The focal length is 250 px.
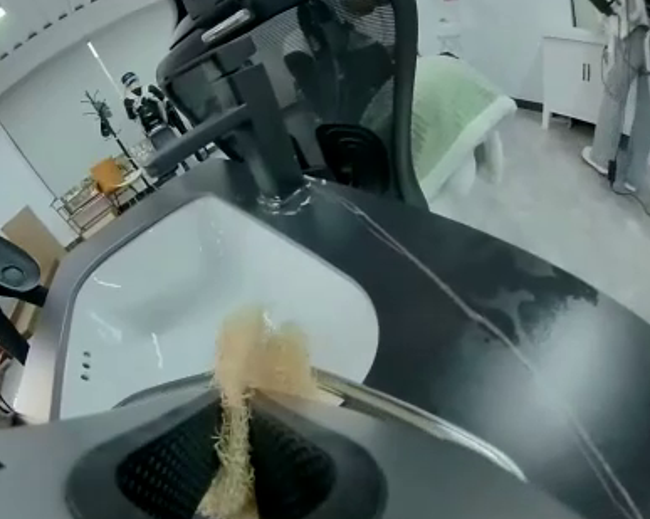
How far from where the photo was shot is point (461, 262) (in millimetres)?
185

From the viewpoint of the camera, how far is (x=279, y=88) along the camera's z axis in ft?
1.38

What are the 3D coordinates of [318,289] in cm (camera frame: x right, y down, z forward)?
(-0.5, 2.4, 20.1)

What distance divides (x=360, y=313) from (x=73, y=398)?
0.29m

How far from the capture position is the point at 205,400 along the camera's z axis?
0.268 ft

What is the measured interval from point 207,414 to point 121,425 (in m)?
0.03

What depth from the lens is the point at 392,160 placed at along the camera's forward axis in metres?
0.55

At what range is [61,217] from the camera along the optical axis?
2.14 m

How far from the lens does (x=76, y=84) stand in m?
1.87

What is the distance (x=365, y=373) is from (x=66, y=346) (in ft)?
1.15

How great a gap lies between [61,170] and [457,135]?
406.3 cm

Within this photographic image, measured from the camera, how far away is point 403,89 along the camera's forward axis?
0.41 meters

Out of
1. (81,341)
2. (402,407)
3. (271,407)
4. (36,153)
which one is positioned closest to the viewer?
(271,407)

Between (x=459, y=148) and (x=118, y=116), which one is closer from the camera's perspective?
(x=459, y=148)

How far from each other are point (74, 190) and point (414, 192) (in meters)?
3.91

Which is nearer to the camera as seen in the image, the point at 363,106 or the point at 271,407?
the point at 271,407

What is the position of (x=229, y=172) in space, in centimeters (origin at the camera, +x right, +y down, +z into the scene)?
(-18.4, -17.9, 46.7)

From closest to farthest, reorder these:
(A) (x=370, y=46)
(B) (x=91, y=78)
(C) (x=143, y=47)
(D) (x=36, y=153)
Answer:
1. (A) (x=370, y=46)
2. (D) (x=36, y=153)
3. (B) (x=91, y=78)
4. (C) (x=143, y=47)

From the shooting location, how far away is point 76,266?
36.4 centimetres

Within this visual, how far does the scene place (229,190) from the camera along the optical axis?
39.0 centimetres

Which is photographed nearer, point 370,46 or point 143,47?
point 370,46

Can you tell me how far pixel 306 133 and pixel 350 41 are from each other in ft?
0.70

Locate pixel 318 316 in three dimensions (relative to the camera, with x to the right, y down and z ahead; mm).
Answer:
(-4, 42, 186)
